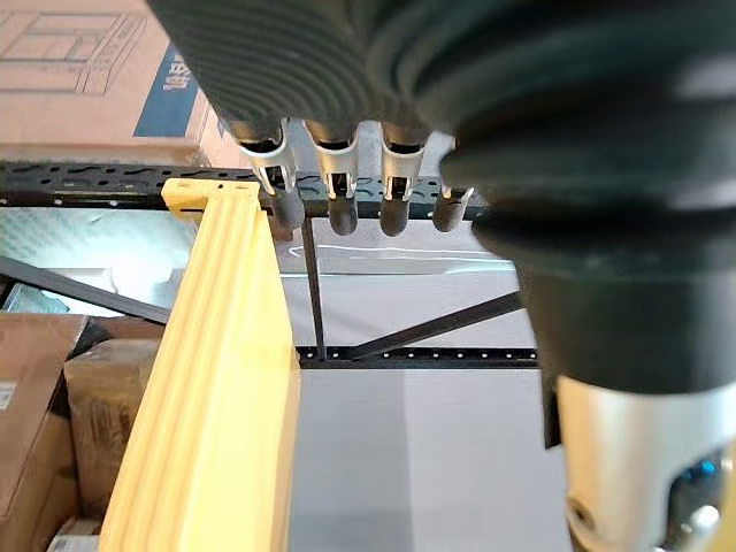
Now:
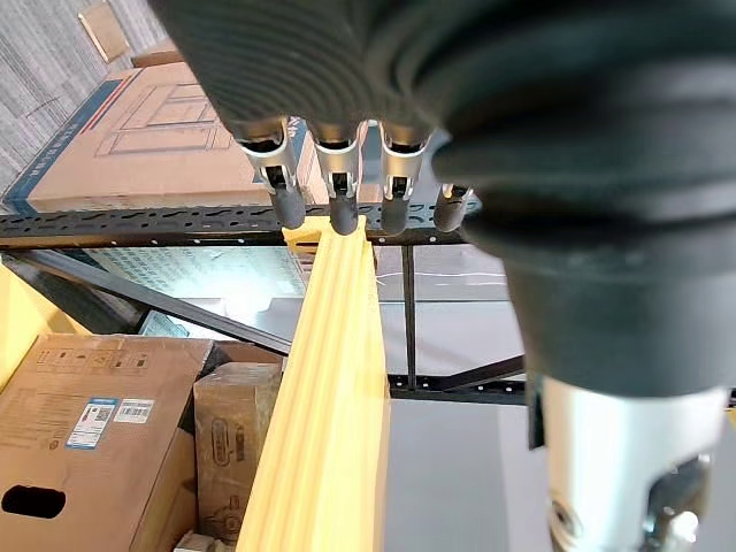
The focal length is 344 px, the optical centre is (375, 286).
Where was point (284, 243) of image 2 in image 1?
[166, 208]
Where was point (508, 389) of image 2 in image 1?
[411, 355]
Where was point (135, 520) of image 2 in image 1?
[2, 511]
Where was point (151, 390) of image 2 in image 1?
[11, 372]
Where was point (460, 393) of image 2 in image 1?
[368, 361]
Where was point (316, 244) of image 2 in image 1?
[202, 211]
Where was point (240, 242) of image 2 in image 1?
[113, 204]
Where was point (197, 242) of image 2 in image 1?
[59, 202]
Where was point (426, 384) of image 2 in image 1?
[336, 354]
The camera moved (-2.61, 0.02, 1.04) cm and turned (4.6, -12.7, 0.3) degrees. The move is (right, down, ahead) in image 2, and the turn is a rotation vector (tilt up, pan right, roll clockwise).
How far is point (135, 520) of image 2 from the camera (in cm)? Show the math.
Match in image 1: (2, 511)
Lens distortion: too large to triangulate
Depth: about 34.3 cm
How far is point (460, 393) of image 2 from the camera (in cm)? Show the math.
Match in image 1: (368, 361)
Lens distortion: small
With the camera's turn undone = (368, 361) rotated by (-4.6, 12.7, -0.3) degrees = (446, 392)
Shift in x = 446 - 460 = -14 px
Pixels from centre = 446 - 375 = 71 px
Depth = (focal length * move right - pixels from centre * move ahead) / shift = (344 * (-2.61) - 71 * 1.04) / (-14) = (-897.84 - 73.84) / (-14) = -971.68 / (-14) = 69.4 cm
